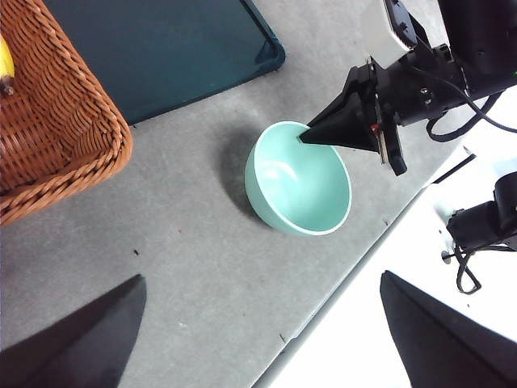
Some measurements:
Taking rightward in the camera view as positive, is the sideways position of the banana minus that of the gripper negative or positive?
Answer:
negative
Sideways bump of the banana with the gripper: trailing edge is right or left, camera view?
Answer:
right
